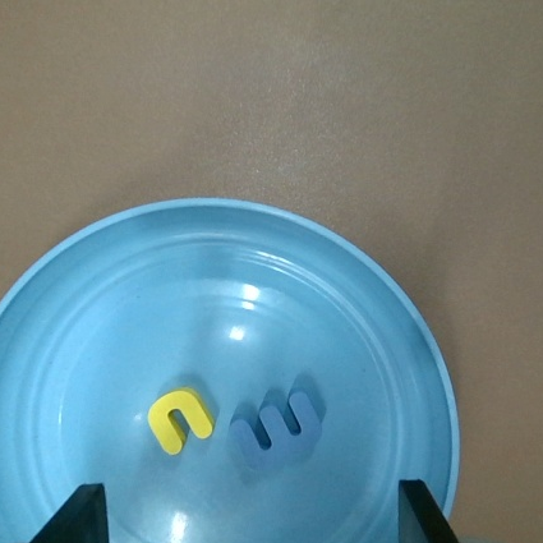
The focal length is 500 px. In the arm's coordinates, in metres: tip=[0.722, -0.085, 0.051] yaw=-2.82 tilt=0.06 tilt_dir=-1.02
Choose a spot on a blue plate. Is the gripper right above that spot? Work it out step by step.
Blue plate: at (234, 300)
Where the gripper would land: (261, 444)
Offset right in the image ≈ -0.011 m
Offset up in the image ≈ 0.061 m
Image right, in the arm's axes = (cos(yaw), sin(yaw)) = (cos(-2.82), sin(-2.82)) = (-0.949, -0.316)
Image up, in the arm's axes = (-sin(yaw), cos(yaw)) = (0.316, -0.949)
Move = offset right · image right + offset up · image up = -0.011 · (-0.949, -0.316) + 0.061 · (0.316, -0.949) = (0.030, -0.054) m
New position = tip + move = (0.722, -0.085) + (0.030, -0.054) = (0.752, -0.139) m
Length of the move = √(0.030² + (-0.054)²) = 0.062 m
Lined up (within 0.02 m)? 0.062 ≥ 0.02, so no
